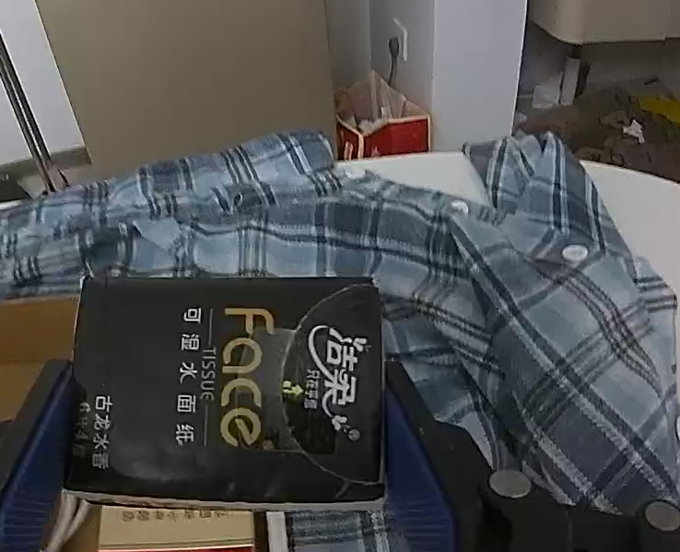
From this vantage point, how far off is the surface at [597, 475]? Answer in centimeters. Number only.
17.8
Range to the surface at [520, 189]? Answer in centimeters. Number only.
32.5
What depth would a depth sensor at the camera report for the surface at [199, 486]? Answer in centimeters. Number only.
9.5
